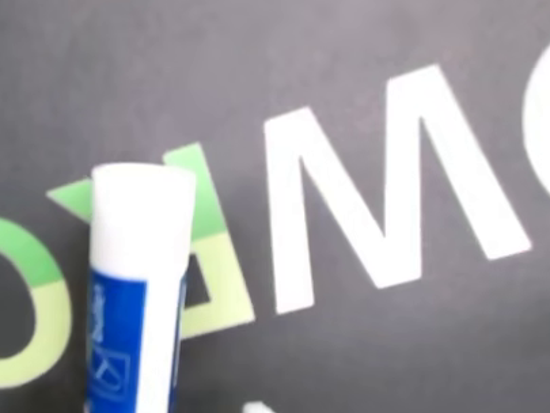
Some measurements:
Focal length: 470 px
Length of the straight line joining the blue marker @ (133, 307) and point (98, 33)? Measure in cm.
Approx. 5.2 centimeters

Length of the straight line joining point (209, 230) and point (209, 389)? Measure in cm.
Approx. 3.7 centimeters

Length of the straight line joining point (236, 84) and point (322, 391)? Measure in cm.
Approx. 6.8 centimeters

